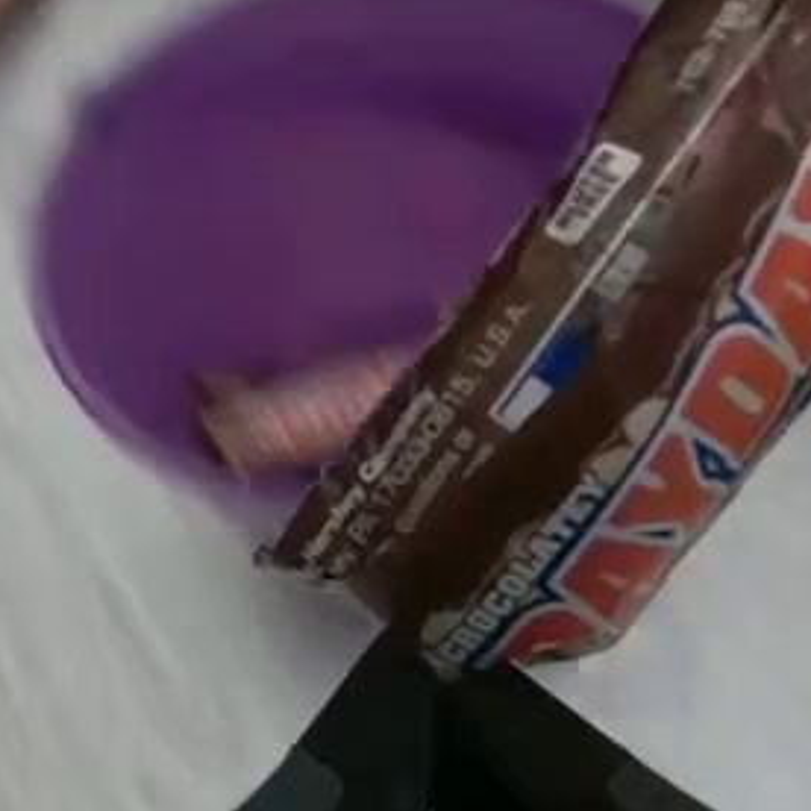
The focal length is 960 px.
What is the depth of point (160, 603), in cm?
28.4
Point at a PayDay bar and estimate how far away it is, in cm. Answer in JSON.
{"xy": [694, 318], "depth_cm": 7.6}
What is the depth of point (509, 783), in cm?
7.3
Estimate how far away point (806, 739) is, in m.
0.245
